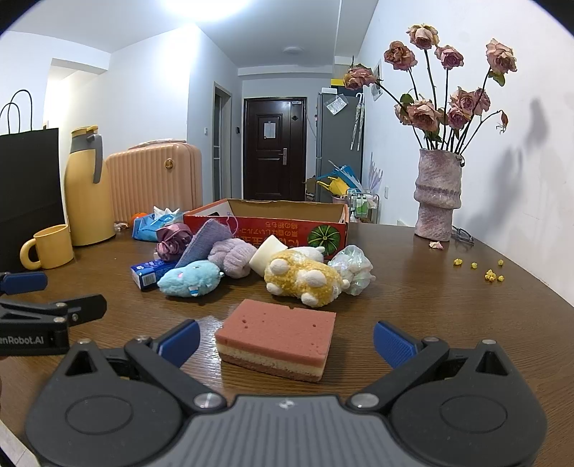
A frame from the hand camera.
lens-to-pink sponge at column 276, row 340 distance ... 22.0 cm
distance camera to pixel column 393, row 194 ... 173.5 cm
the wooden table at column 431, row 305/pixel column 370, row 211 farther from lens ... Pixel column 370, row 211
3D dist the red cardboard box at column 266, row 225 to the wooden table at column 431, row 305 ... 30.9 cm
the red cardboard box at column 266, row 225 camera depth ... 48.0 cm
